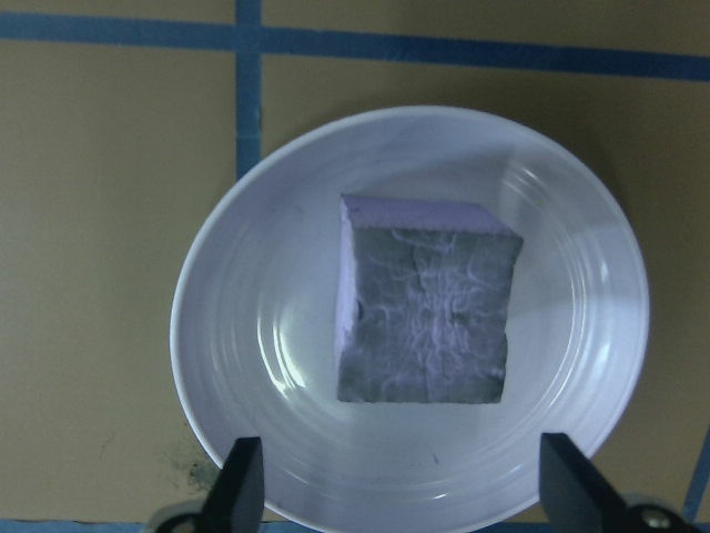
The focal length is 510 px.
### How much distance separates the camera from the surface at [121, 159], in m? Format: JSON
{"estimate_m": 0.211}

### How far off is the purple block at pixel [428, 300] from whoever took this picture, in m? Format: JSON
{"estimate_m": 0.169}

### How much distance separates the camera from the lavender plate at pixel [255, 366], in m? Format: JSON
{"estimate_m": 0.234}

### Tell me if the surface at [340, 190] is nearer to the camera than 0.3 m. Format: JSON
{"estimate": true}

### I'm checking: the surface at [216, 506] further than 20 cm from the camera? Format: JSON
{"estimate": false}

